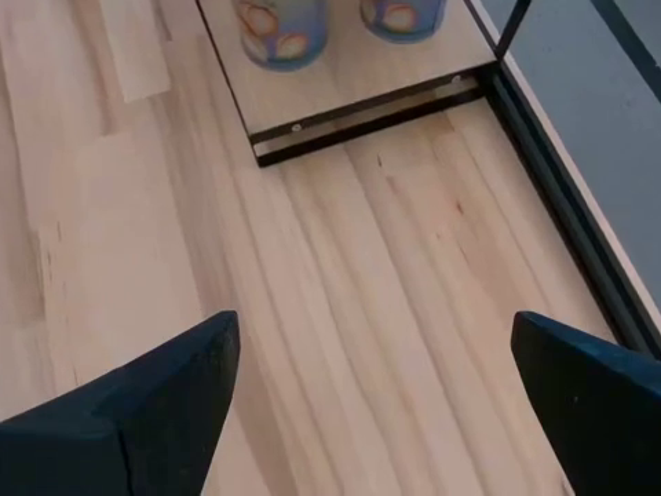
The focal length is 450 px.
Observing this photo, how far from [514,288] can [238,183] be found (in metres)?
0.229

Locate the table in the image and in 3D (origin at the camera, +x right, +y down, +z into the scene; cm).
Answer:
[372, 401], at (2.9, 10.7, 31.0)

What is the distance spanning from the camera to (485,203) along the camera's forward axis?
35.5 centimetres

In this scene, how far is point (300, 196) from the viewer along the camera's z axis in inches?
14.11

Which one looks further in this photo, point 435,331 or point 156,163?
point 156,163

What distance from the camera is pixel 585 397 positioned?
8.0 cm

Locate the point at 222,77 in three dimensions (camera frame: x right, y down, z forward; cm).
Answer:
(-9.4, -14.9, 39.5)

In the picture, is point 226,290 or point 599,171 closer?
point 226,290

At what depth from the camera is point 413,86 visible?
33.7 centimetres

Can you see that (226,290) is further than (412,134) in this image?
No

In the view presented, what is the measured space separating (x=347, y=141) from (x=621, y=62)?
1455 mm

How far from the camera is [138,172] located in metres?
0.367

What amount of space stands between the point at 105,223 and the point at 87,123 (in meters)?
0.096

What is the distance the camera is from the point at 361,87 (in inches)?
13.20

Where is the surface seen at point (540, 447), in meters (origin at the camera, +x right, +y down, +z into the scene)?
(0.144, 0.136, 0.301)

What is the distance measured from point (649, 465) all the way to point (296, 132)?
12.07 inches

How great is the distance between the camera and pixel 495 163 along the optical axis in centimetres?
36.6

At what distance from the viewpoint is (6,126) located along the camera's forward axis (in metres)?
0.383
